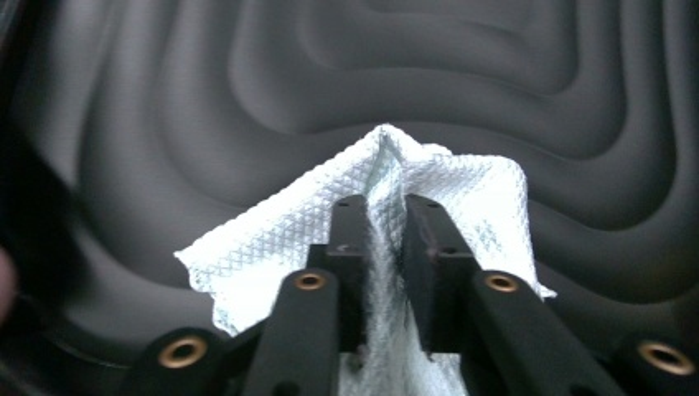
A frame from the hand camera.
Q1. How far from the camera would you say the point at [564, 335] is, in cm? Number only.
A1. 5.5

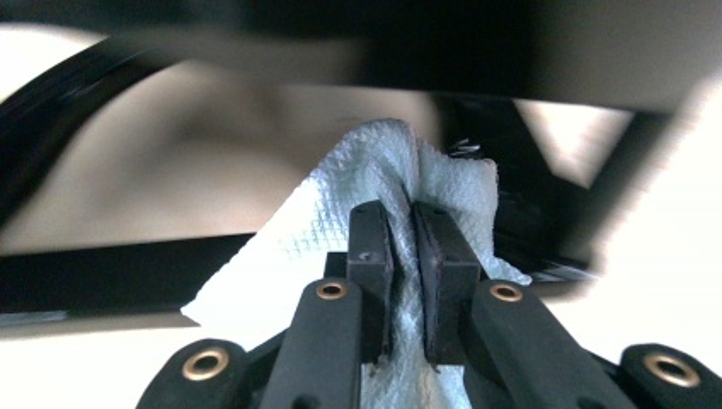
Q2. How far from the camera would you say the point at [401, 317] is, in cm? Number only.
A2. 8.1

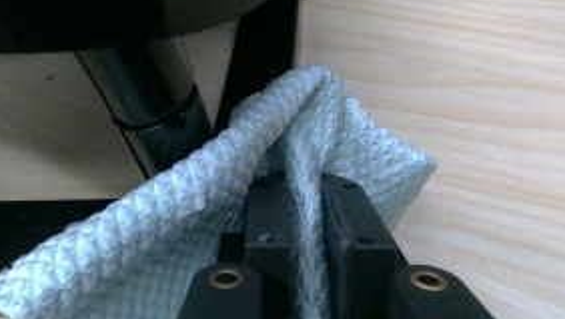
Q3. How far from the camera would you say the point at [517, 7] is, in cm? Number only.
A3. 21.3

